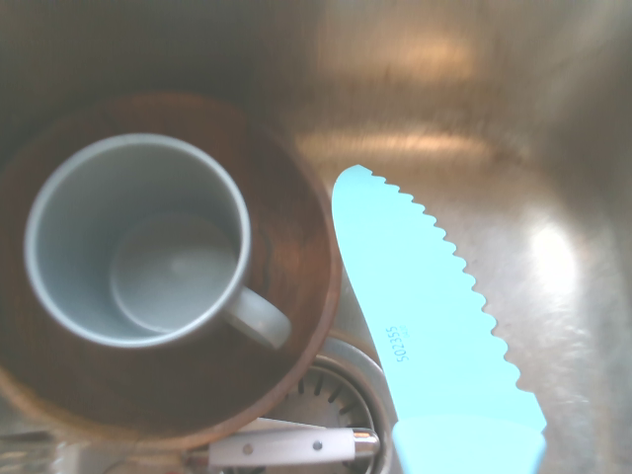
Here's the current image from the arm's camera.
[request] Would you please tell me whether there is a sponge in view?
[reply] No, there is no sponge in view.
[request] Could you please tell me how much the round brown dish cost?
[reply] The photo can't tell that.
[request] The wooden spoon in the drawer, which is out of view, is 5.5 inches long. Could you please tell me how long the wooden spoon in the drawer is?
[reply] 5.5 inches
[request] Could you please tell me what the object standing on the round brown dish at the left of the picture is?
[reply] A mug
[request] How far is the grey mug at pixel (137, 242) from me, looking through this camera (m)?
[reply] 0.319 meters
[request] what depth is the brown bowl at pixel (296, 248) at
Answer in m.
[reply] 0.326 meters
